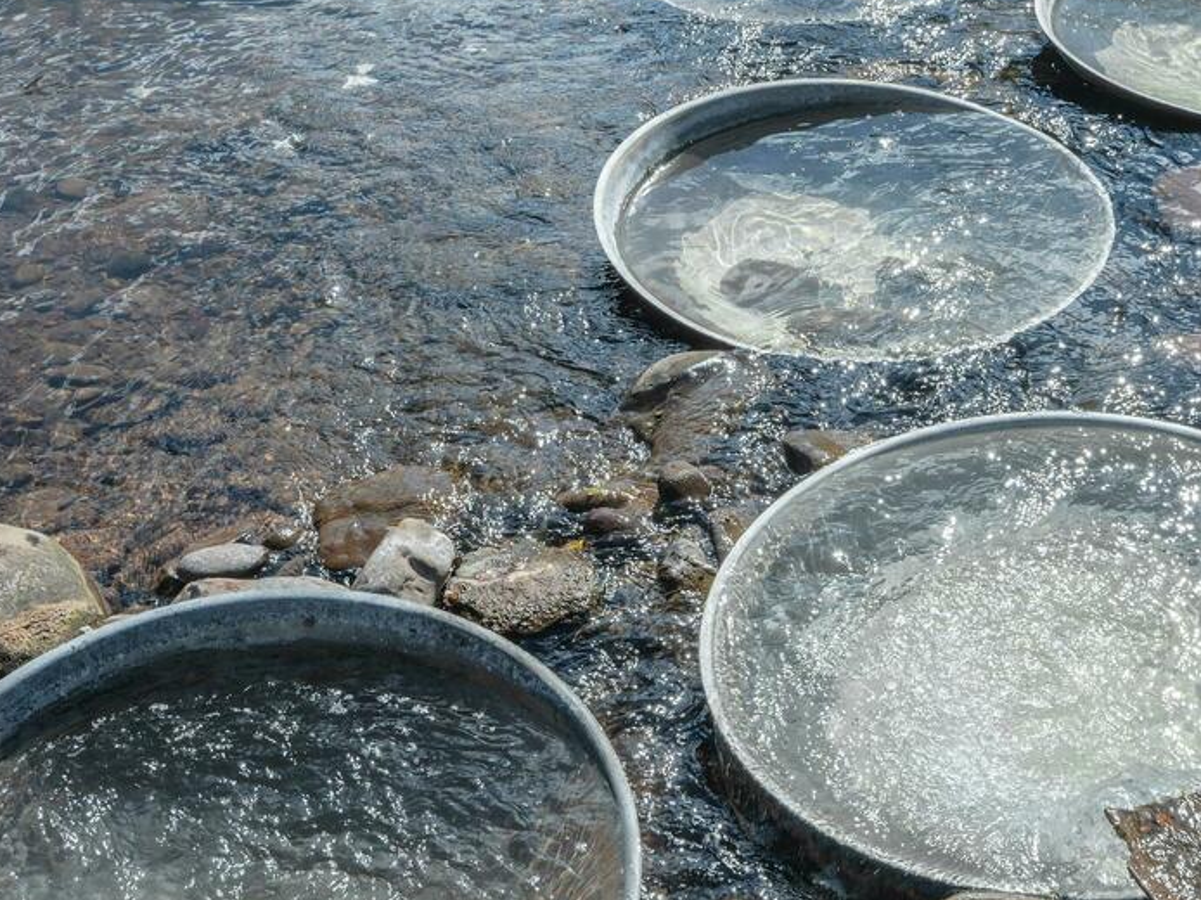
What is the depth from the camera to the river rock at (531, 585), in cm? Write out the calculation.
Opposite edges: (442, 601), (598, 582)
Actual size across the view ≈ 37.5 cm
Size in pixels = √((598 − 442)² + (601 − 582)²) = 157 px
Focal length ≈ 1520 px
Depth = focal length × actual size ÷ size in pixels = 1520 × 37.5 ÷ 157 = 363.1 cm
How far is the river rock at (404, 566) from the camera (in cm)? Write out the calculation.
Opposite edges: (426, 520), (387, 595)
Actual size across the view ≈ 20.3 cm
Size in pixels = √((426 − 387)² + (595 − 520)²) = 85 px
Depth = focal length × actual size ÷ size in pixels = 1520 × 20.3 ÷ 85 = 363.0 cm
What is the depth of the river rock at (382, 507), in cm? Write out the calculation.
Opposite edges: (322, 564), (452, 476)
Actual size across the view ≈ 41.0 cm
Size in pixels = √((452 − 322)² + (564 − 476)²) = 157 px
Depth = focal length × actual size ÷ size in pixels = 1520 × 41.0 ÷ 157 = 396.9 cm
